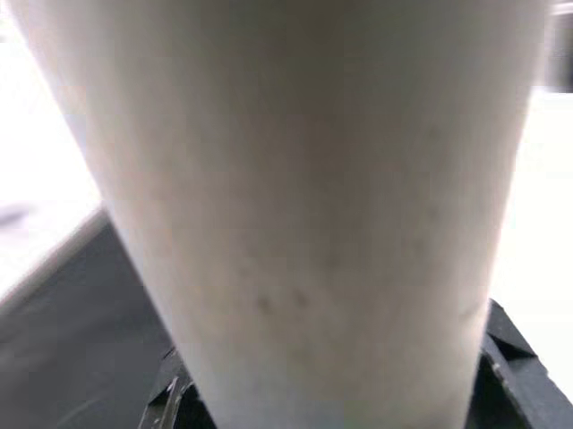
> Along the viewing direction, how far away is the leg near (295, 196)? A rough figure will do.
Looks like 4 centimeters.
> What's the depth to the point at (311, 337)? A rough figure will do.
5 centimeters, roughly.
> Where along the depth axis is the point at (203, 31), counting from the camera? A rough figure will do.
Roughly 4 centimeters from the viewpoint.
